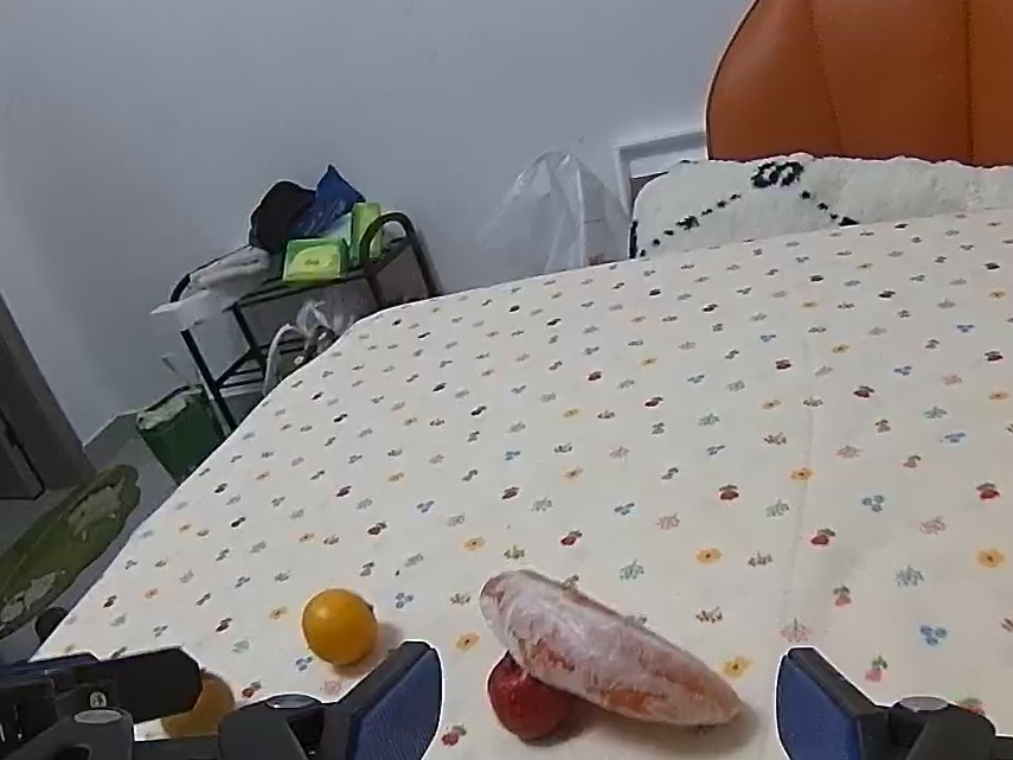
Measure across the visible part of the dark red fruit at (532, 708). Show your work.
Physical span: about 2.3 cm
Endpoints: (488, 679), (560, 726)
Apparent span = sqrt((560 - 488)^2 + (726 - 679)^2) = 86 px
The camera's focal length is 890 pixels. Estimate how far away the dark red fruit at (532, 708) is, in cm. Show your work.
Depth = focal length * physical span / apparent span = 890 * 2.3 / 86 = 23.8 cm
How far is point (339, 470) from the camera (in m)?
0.402
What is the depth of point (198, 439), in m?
2.063
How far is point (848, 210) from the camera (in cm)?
69.7
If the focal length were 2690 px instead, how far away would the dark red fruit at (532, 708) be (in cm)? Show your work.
Depth = focal length * physical span / apparent span = 2690 * 2.3 / 86 = 71.9 cm
